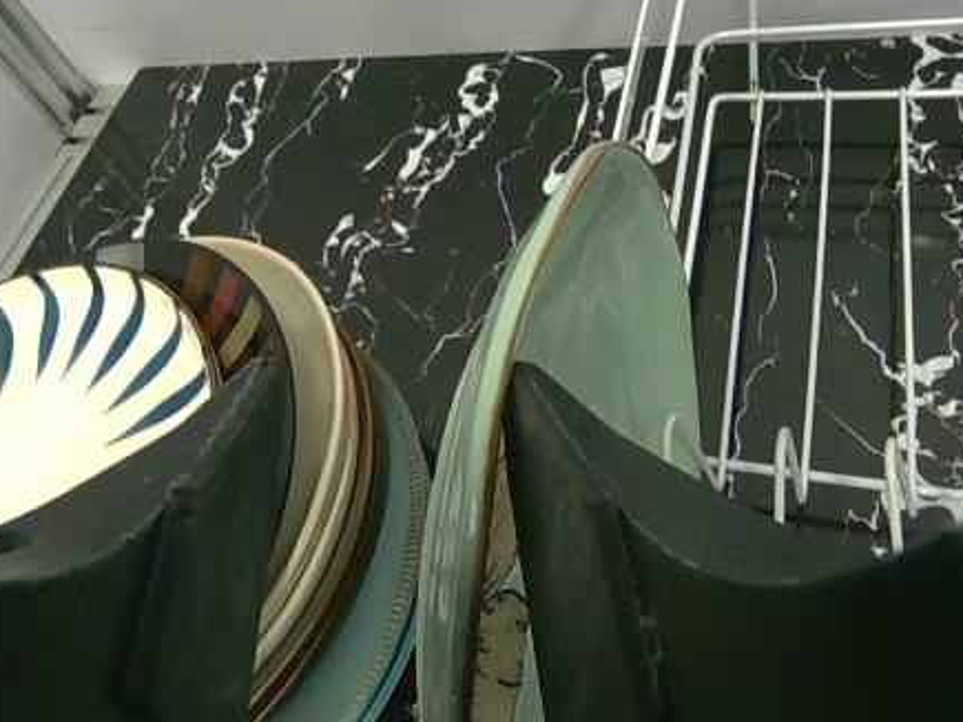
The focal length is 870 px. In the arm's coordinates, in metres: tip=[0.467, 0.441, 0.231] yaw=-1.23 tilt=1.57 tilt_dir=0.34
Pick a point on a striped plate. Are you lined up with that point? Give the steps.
Striped plate: pixel (65, 366)
Spot straight below the gripper: (597, 694)
Offset right in the picture ≈ -0.171 m
Offset up in the picture ≈ 0.107 m
Picture right, in the arm's axes = (cos(yaw), sin(yaw)) = (cos(-1.23), sin(-1.23)) = (0.334, -0.942)
Picture up, in the arm's axes = (-sin(yaw), cos(yaw)) = (0.942, 0.334)
Move = offset right × picture right + offset up × picture up = -0.171 × (0.334, -0.942) + 0.107 × (0.942, 0.334) = (0.044, 0.197) m
Goal = tip + move = (0.467, 0.441) + (0.044, 0.197) = (0.511, 0.638) m
Length of the move = √(0.044² + 0.197²) = 0.202 m
Lined up (within 0.02 m)? 0.202 ≥ 0.02, so no
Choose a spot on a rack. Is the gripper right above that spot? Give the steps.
Rack: pixel (758, 100)
Spot straight below the gripper: (597, 694)
Offset right in the picture ≈ 0.122 m
Offset up in the picture ≈ 0.257 m
Picture right, in the arm's axes = (cos(yaw), sin(yaw)) = (cos(-1.23), sin(-1.23)) = (0.334, -0.942)
Picture up, in the arm's axes = (-sin(yaw), cos(yaw)) = (0.942, 0.334)
Move = offset right × picture right + offset up × picture up = 0.122 × (0.334, -0.942) + 0.257 × (0.942, 0.334) = (0.283, -0.029) m
Goal = tip + move = (0.467, 0.441) + (0.283, -0.029) = (0.750, 0.412) m
Length of the move = √(0.283² + (-0.029)²) = 0.284 m
Lined up (within 0.02 m)? 0.284 ≥ 0.02, so no
